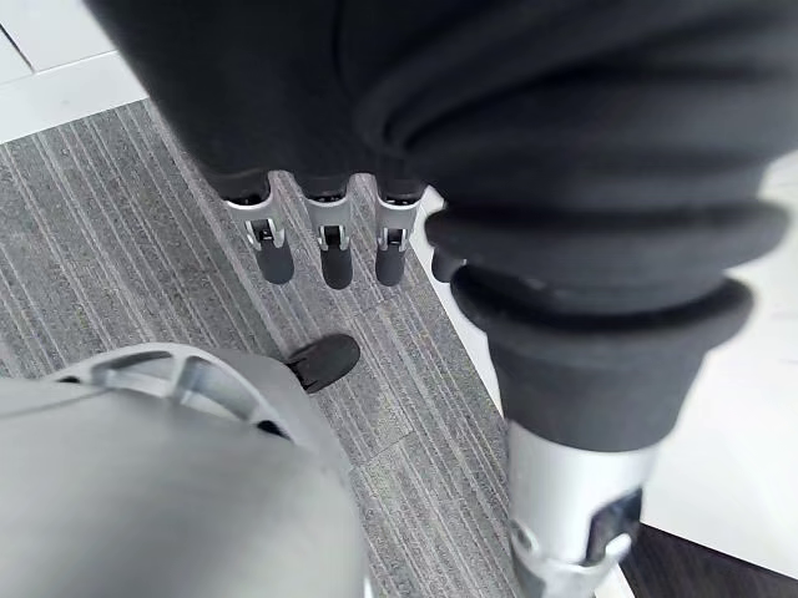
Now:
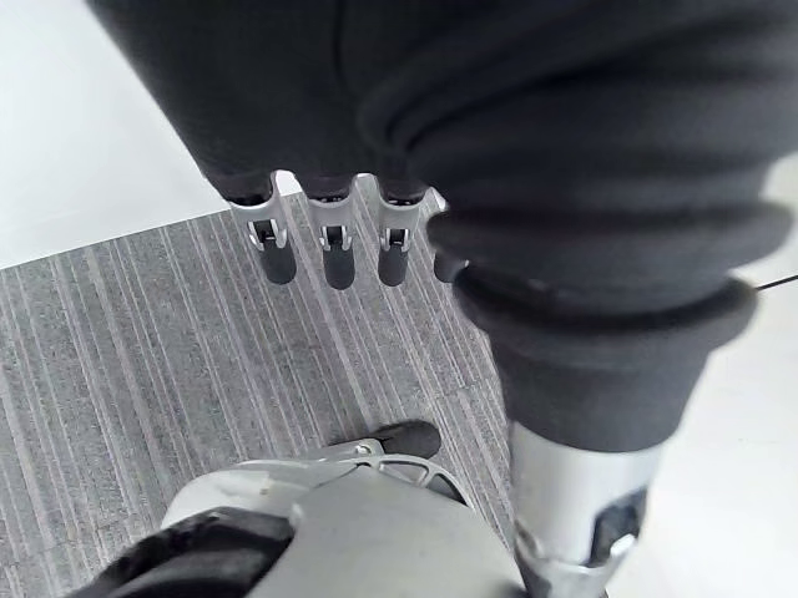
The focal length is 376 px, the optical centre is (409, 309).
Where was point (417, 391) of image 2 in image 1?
[332, 310]
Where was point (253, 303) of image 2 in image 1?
[126, 226]
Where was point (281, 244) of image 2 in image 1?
on the gripper
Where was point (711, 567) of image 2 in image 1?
hidden
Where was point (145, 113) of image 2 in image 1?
out of view
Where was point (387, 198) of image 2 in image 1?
on the gripper
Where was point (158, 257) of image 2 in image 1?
[2, 180]
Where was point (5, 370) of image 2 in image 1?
out of view
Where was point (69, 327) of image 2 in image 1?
out of view
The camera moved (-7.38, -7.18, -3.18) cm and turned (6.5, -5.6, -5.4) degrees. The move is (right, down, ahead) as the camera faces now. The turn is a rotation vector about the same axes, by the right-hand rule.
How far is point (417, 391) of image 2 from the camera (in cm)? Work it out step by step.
In image 1: (332, 310)
Lens distortion: small
Corrected for the turn = (332, 310) rotated by (-6.5, 5.6, 5.4) degrees = (368, 347)
Parallax in x = 368 - 417 = -49 px
Pixels from centre = 368 - 409 = -41 px
Depth = (focal length × move right - pixels from centre × move ahead) / parallax = (376 × (-7.38) - (-41) × (-3.18)) / (-49) = (-2774.88 - 130.38) / (-49) = -2905.26 / (-49) = 59.3 cm
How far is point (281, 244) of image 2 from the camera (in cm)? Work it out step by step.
In image 1: it moves with the camera, so can't triangulate
Estimated depth ≈ 16.2 cm
